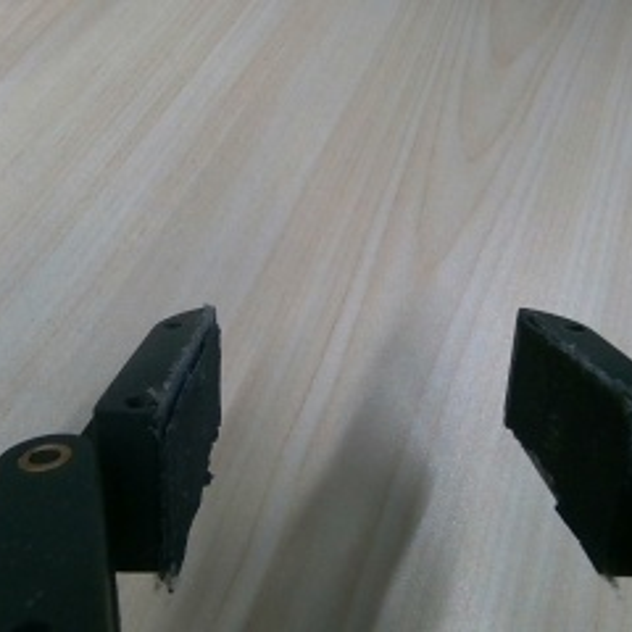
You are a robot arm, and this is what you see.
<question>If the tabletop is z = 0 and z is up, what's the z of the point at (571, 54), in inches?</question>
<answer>0.0</answer>
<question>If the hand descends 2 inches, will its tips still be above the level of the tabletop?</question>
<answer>nope</answer>
